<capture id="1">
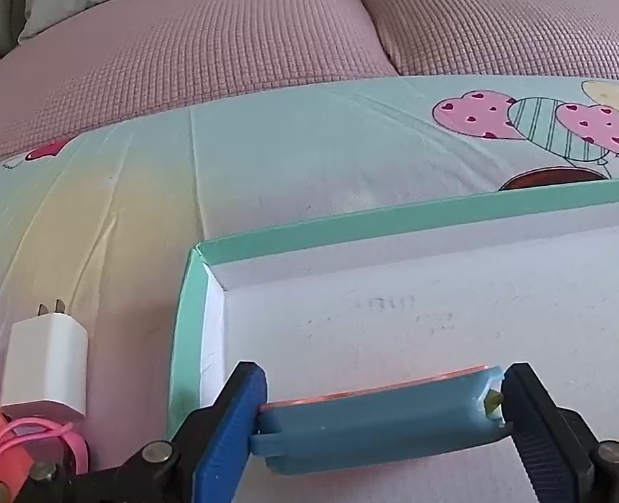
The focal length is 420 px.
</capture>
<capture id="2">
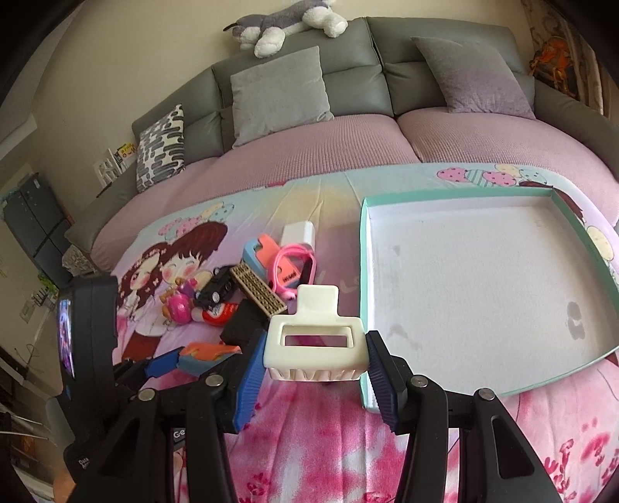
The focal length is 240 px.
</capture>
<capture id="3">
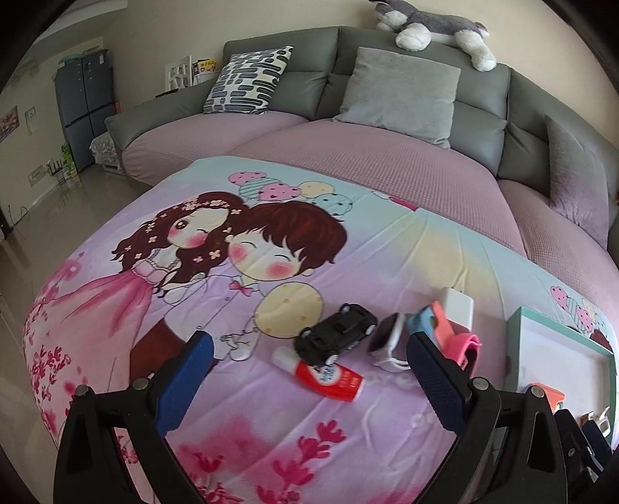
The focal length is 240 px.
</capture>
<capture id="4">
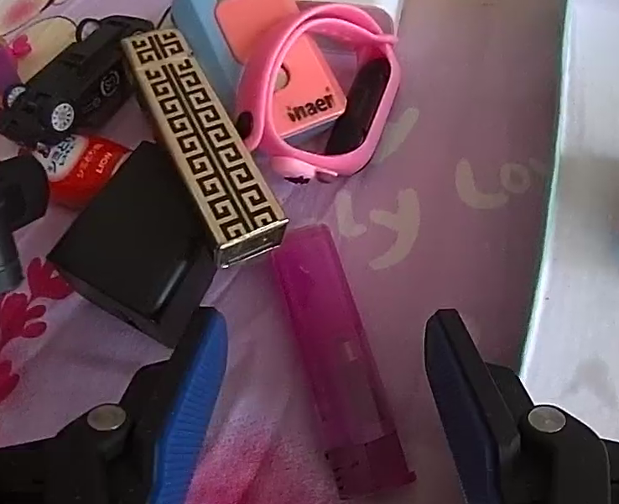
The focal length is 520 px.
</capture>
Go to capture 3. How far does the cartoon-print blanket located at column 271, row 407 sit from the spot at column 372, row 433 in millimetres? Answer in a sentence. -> Going straight from the spot at column 372, row 433 to the cartoon-print blanket located at column 271, row 407 covers 83mm.
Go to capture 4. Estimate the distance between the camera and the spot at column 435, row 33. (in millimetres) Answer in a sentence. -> The spot at column 435, row 33 has a depth from the camera of 187mm.
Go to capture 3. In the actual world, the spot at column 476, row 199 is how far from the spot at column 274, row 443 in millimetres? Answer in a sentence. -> Going straight from the spot at column 476, row 199 to the spot at column 274, row 443 covers 549mm.
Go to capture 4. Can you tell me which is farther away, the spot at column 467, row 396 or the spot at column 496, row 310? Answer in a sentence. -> Between the spot at column 467, row 396 and the spot at column 496, row 310, the greater distance from the camera belongs to the spot at column 496, row 310.
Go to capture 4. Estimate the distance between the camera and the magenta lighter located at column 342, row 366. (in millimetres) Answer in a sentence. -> The estimated depth of the magenta lighter located at column 342, row 366 from the camera is 138mm.
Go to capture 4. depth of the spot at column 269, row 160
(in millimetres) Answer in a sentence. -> The distance from the camera to the spot at column 269, row 160 is 149mm.
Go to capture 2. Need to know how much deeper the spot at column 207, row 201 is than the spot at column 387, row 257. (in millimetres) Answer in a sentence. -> From the viewpoint, the spot at column 207, row 201 is farther than the spot at column 387, row 257 by approximately 273mm.
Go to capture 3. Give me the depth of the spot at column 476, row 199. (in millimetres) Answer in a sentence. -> From where the picture was taken, the spot at column 476, row 199 is about 408mm away.
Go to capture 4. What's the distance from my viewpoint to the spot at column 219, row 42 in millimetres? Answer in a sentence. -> Along the camera's viewing axis, the spot at column 219, row 42 is 154mm out.
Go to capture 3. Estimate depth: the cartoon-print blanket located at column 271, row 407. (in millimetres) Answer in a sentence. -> The z-distance from the camera to the cartoon-print blanket located at column 271, row 407 is 162mm.
